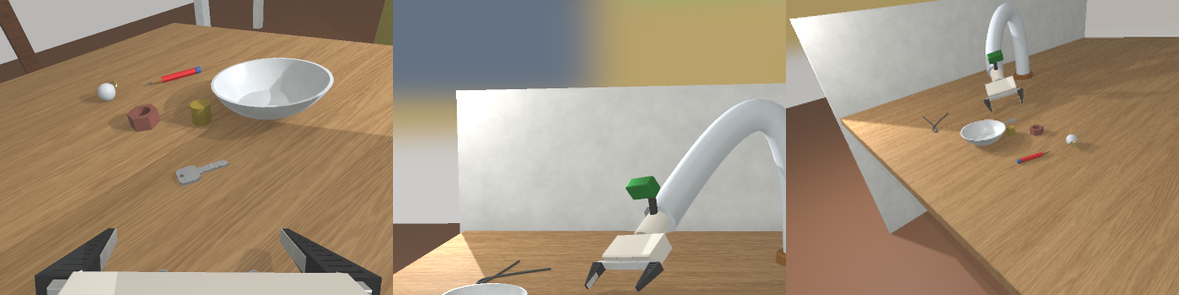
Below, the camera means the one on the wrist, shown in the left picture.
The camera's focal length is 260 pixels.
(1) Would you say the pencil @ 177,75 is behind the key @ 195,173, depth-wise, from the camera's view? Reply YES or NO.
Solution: YES
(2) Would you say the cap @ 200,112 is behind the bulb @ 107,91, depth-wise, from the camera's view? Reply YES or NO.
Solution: NO
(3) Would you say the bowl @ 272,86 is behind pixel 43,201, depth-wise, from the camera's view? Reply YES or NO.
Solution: YES
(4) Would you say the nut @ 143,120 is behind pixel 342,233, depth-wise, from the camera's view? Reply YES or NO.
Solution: YES
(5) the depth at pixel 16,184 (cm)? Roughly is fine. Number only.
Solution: 24
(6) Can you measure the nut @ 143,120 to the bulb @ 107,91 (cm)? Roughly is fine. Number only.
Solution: 11
